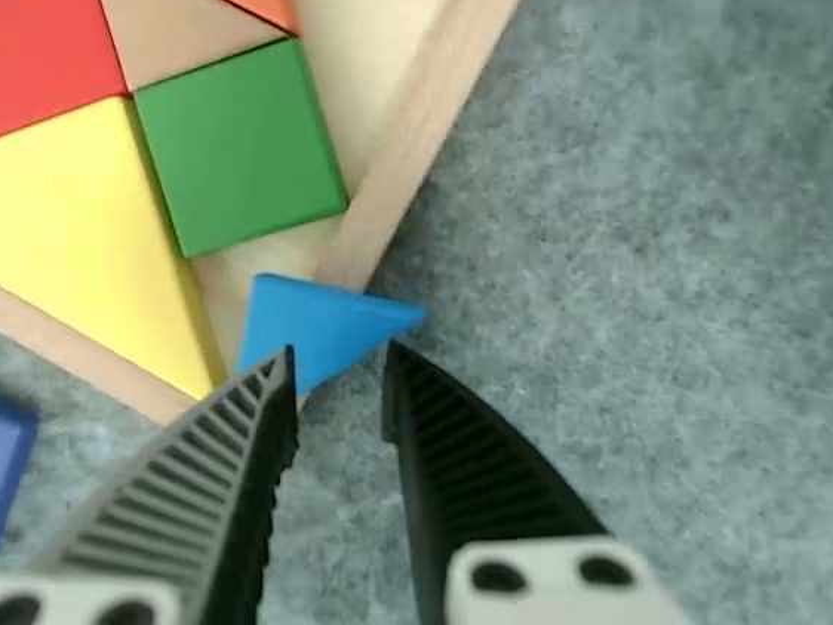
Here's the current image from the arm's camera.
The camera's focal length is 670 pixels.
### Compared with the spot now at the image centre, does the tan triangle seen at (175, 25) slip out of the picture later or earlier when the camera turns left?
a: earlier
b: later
b

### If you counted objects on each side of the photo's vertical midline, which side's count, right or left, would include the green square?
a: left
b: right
a

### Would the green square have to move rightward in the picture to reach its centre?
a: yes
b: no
a

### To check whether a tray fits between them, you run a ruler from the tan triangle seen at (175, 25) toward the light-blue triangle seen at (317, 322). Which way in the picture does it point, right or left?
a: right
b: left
a

